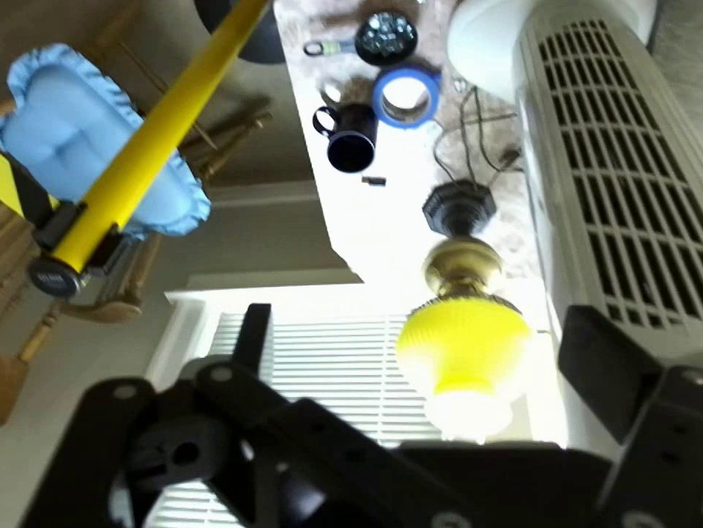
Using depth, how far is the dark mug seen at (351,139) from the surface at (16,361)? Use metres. It's about 0.951 m.
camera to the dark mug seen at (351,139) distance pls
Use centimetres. It's about 89.3 cm away.
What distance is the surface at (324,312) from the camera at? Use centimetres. Around 133.4 cm.
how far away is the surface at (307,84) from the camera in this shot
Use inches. Close to 34.7 in.
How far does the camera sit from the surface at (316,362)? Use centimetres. Close to 123.0 cm.
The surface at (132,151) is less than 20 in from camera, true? no
